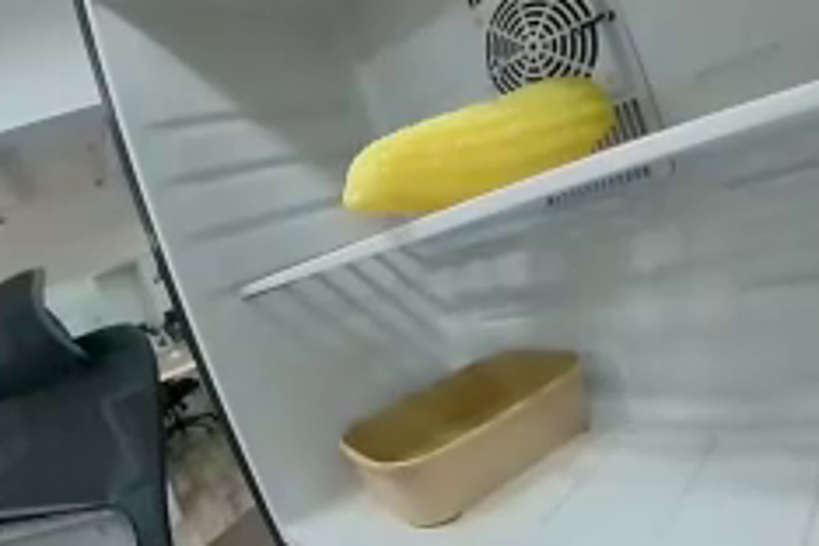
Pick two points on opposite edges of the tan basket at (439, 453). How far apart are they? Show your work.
Physical size ≈ 15.5 cm
Opposite edges: (369, 487), (582, 381)
Apparent size = √((582 − 369)² + (487 − 381)²) = 238 px
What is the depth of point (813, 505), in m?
0.20
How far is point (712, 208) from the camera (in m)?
0.28
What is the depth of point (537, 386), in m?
0.39
